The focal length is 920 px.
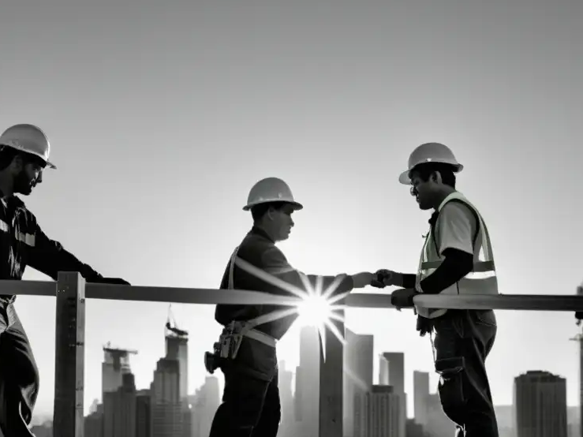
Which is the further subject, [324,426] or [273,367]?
[273,367]

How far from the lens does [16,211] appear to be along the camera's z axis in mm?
5902

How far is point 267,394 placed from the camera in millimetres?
5785

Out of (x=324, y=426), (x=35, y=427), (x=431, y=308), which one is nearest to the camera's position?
(x=324, y=426)

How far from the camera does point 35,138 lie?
232 inches

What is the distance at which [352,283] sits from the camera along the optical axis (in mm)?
4420

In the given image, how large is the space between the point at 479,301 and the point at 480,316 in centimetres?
92

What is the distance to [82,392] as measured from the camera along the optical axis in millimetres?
4141

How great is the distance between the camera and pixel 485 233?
17.5ft

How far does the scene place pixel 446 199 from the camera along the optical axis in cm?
531

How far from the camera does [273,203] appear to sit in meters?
5.82

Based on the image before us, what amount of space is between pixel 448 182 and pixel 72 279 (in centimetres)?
250

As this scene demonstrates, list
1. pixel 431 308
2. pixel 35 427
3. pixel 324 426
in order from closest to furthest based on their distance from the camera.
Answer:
1. pixel 324 426
2. pixel 431 308
3. pixel 35 427

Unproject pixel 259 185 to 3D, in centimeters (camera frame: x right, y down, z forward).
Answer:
(-20, -21, 589)

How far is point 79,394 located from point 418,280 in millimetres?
2186

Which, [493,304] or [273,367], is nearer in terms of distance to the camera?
[493,304]

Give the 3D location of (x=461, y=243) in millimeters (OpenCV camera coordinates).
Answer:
(941, 138, 5139)

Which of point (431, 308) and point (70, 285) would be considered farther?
point (431, 308)

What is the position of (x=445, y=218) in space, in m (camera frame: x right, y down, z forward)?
(0.87, 0.00, 5.23)

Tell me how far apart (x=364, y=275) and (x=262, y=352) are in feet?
3.48

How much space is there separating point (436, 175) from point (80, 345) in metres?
2.50

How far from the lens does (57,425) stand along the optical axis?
13.4 feet

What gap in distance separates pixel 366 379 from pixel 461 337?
883 centimetres
